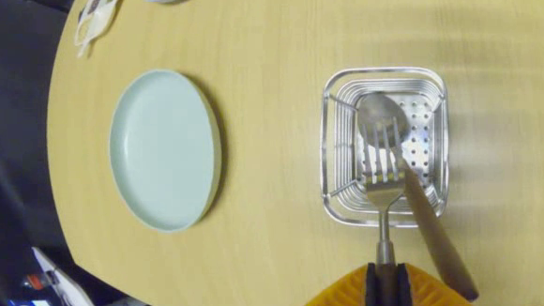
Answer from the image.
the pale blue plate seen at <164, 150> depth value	0.38 m
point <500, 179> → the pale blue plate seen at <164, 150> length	0.39 m
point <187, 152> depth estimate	0.36 m
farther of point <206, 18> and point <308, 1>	Point <206, 18>
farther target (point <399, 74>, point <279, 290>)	Point <279, 290>
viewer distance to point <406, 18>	0.25 m
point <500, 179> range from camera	0.22 m
